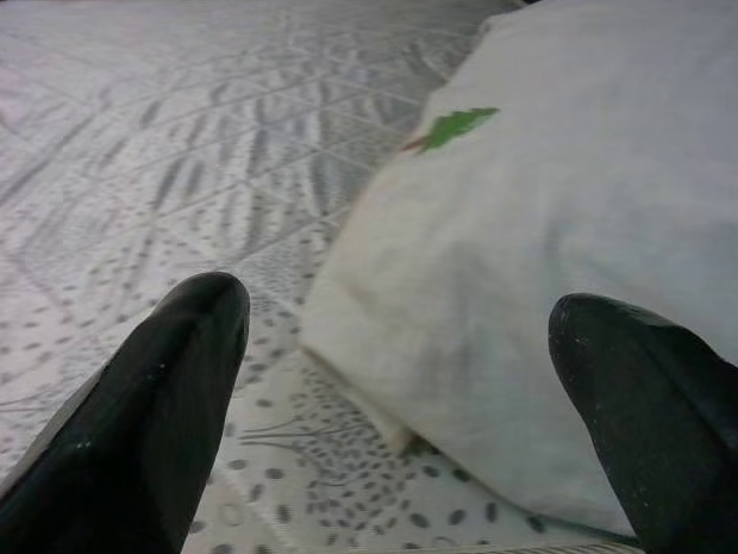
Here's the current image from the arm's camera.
<question>How much farther away does pixel (307,379) sit than pixel (558,142)? No need to be exact. Reply in plain English.</question>
<answer>The depth of pixel (307,379) minus the depth of pixel (558,142) comes out to 6 centimeters.</answer>
<question>Estimate the true distance between pixel (342,251) and pixel (333,267). No need to be exact. Reply in plain English.</question>
<answer>Going straight from pixel (342,251) to pixel (333,267) covers 1 centimeter.</answer>
<question>is the camera less than 10 centimeters away from pixel (385,266)
Reply YES or NO.</question>
<answer>NO</answer>
<question>Give me the depth of pixel (342,251). No need to be exact. Reply in plain English.</question>
<answer>The distance between the lens and pixel (342,251) is 25 centimeters.</answer>
<question>need distance pixel (558,142) to pixel (307,379)
No need to be exact. Reply in plain English.</question>
<answer>The real-world distance between pixel (558,142) and pixel (307,379) is approximately 18 centimeters.</answer>
<question>Is the distance from the camera to pixel (505,318) smaller than the distance from the camera to pixel (333,267)? Reply YES or NO.</question>
<answer>YES</answer>
<question>In this picture, how far from the camera is pixel (657,93)? No need to be exact. Reply in plain English.</question>
<answer>The estimated depth of pixel (657,93) from the camera is 22 centimeters.</answer>
